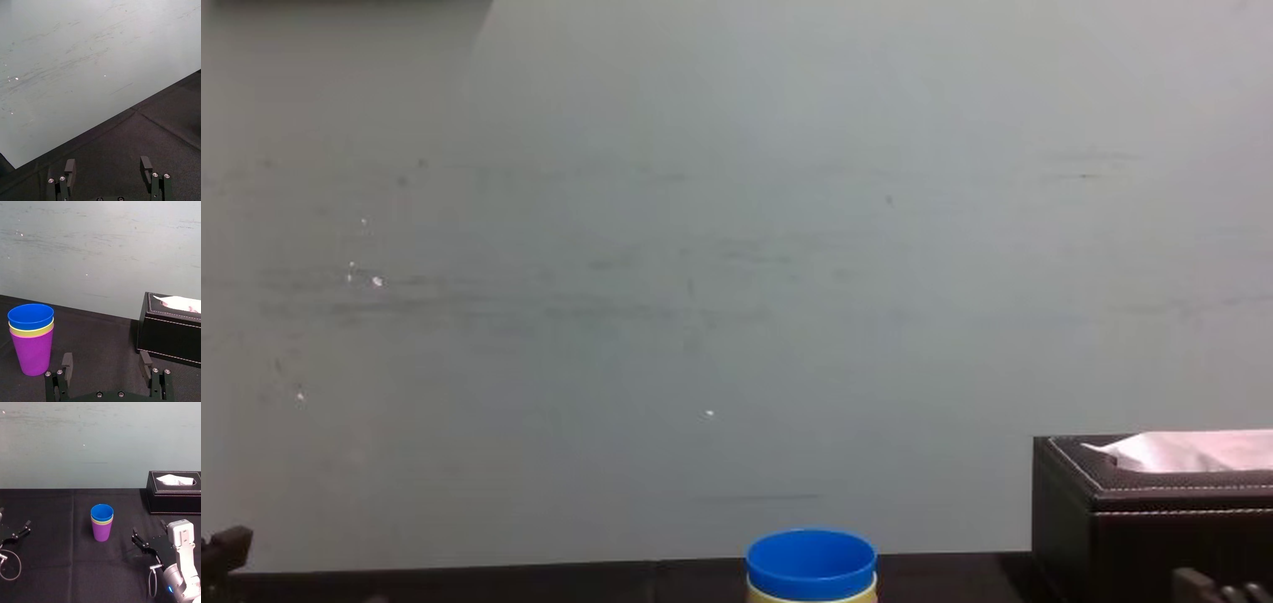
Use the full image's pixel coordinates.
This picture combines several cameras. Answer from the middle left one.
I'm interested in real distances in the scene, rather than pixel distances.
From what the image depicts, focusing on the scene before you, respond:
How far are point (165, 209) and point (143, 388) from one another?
1.913 feet

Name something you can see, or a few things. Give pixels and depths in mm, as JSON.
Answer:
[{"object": "yellow-green cup", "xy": [30, 331], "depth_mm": 217}, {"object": "blue cup", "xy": [30, 316], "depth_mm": 266}, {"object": "purple cup", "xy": [33, 354], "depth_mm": 234}]

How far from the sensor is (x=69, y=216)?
66.2cm

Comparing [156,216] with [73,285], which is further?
[73,285]

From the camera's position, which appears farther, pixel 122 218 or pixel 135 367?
pixel 122 218

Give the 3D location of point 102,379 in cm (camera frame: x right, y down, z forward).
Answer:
(0.3, 12.9, 27.0)

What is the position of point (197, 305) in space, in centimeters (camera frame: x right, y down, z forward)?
(19.6, 0.9, 33.7)

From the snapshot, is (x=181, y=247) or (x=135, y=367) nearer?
(x=135, y=367)

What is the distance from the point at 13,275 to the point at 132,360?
2.454 ft

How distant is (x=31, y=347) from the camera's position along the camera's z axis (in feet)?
0.744

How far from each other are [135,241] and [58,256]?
13.36 inches

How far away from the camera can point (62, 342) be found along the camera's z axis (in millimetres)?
346

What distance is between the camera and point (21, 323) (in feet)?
0.695

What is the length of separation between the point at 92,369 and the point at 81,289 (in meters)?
0.510

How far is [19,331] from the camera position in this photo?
0.216 m

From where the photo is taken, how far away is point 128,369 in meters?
0.298

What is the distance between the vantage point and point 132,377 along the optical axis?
0.279 meters

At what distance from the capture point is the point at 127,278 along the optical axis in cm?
69.5
